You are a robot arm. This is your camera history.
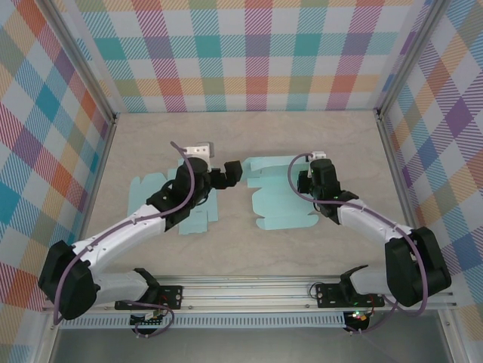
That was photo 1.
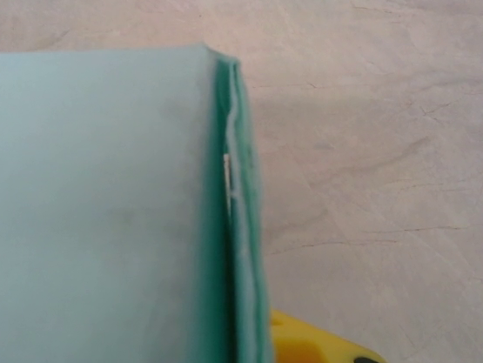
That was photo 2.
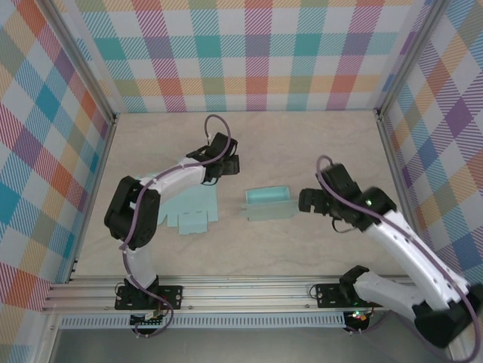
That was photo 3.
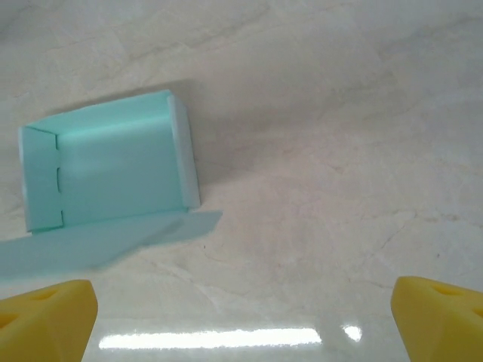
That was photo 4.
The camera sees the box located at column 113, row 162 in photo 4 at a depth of 0.30m.
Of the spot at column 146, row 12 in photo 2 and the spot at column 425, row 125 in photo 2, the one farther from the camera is the spot at column 146, row 12 in photo 2.
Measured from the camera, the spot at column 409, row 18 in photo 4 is 0.28m away.
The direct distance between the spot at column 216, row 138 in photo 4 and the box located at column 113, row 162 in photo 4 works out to 0.11m.
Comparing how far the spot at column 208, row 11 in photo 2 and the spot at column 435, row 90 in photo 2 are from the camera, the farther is the spot at column 208, row 11 in photo 2.
